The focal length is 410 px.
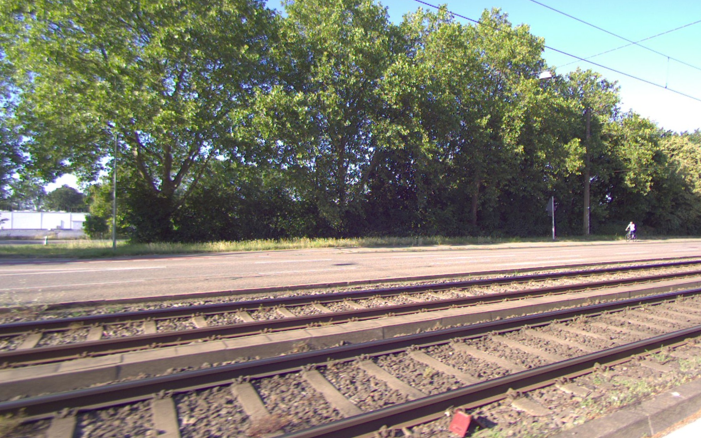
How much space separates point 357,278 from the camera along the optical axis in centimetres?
908

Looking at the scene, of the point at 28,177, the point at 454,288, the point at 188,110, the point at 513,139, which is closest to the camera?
the point at 454,288

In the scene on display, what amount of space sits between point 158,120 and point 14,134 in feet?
37.5

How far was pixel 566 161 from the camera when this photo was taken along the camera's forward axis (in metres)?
30.8

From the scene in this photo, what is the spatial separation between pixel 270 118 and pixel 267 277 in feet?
40.7

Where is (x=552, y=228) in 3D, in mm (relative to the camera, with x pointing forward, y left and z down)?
(37599, -19059, 871)

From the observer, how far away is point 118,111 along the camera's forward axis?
17.4 metres

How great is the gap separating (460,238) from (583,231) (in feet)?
51.5

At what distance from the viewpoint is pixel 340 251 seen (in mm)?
20277

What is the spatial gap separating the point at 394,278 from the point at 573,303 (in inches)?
149

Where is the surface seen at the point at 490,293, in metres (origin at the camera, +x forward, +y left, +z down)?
(7.71, -2.68, 1.36)

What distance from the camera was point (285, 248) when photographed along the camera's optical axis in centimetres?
2088

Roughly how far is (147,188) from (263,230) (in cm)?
731

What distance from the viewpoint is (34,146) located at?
21228mm

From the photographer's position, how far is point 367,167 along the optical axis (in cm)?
2988

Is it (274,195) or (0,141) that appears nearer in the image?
(0,141)

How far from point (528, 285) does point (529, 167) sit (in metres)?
26.1

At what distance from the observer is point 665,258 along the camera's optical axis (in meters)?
15.0

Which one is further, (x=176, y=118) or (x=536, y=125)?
(x=536, y=125)

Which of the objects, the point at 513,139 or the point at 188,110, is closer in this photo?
the point at 188,110

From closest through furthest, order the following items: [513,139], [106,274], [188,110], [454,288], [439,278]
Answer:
[454,288] < [439,278] < [106,274] < [188,110] < [513,139]

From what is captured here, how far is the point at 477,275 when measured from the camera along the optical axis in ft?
34.2

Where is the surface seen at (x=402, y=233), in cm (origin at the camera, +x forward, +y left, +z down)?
(3174, -408, 110)
